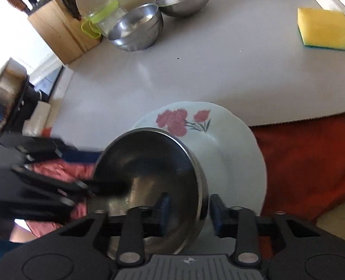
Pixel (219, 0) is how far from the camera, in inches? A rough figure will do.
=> 14 in
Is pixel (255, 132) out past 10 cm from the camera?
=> yes
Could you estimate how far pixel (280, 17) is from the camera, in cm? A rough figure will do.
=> 26 cm
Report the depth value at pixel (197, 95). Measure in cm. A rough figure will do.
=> 25 cm
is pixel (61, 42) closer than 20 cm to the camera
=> no
